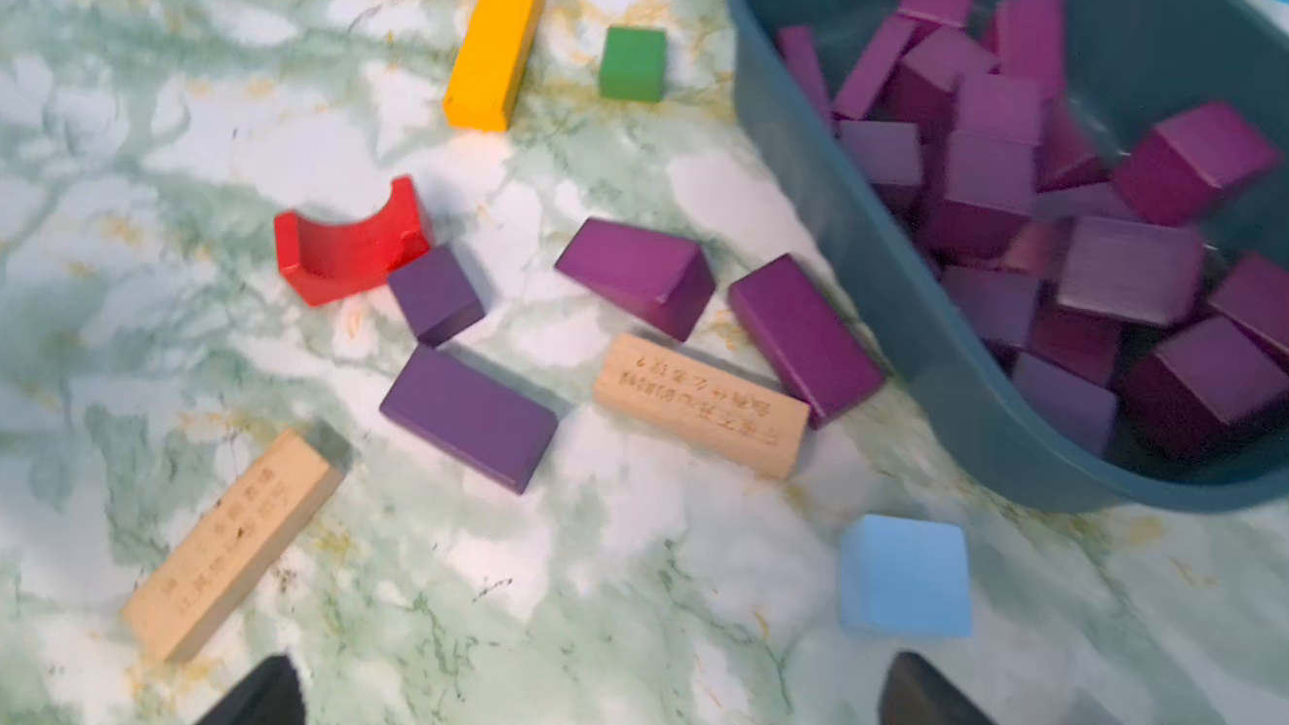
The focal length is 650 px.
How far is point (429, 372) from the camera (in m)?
0.246
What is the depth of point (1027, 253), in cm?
24.5
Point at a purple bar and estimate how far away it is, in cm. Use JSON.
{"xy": [826, 370], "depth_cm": 23.8}
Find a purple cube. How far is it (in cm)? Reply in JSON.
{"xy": [1203, 155], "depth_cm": 22.9}
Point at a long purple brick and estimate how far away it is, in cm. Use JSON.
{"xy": [644, 269], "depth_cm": 25.4}
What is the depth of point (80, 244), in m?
0.298
